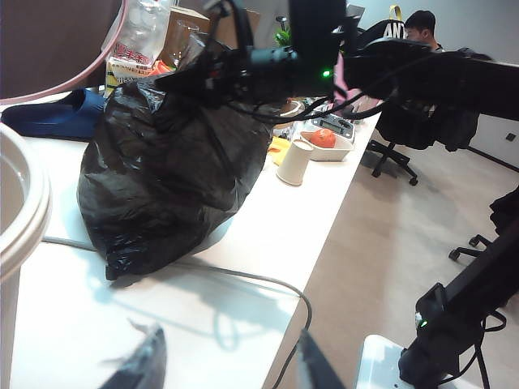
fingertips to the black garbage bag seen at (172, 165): 0.416 meters.
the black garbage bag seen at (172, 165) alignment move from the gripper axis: Left 0.119 meters; down 0.122 meters.
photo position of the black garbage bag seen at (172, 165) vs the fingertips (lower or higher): Higher.
